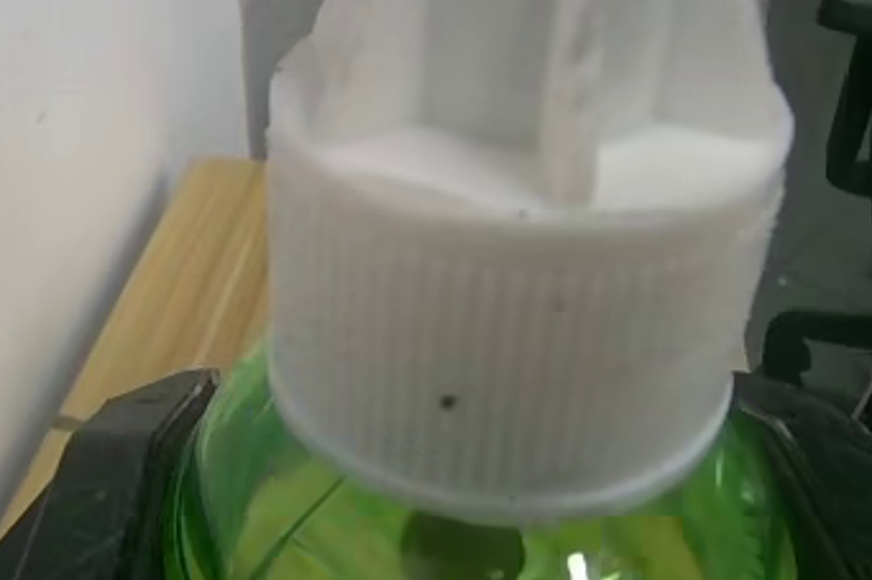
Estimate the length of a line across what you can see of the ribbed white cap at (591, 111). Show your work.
True size ≈ 3.0 cm
Opposite edges: (274, 111), (783, 111)
Size in the image = 783 - 274 = 509 px
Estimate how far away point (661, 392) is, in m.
0.057
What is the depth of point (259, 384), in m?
0.070
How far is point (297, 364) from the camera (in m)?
0.062
